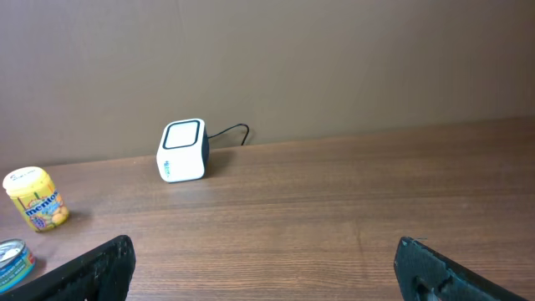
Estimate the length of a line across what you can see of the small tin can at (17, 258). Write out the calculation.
Physical size ≈ 5.8 cm
Endpoints: (17, 239), (17, 283)
Size in the image = 283 − 239 = 44 px
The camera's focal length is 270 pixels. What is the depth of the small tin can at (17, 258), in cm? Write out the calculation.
Depth = focal length × physical size / size in the image = 270 × 5.8 / 44 = 35.6 cm
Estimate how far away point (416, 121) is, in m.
0.600
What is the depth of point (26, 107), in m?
0.673
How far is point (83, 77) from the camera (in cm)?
62.6
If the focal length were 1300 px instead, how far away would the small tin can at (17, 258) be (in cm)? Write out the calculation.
Depth = focal length × physical size / size in the image = 1300 × 5.8 / 44 = 171.4 cm
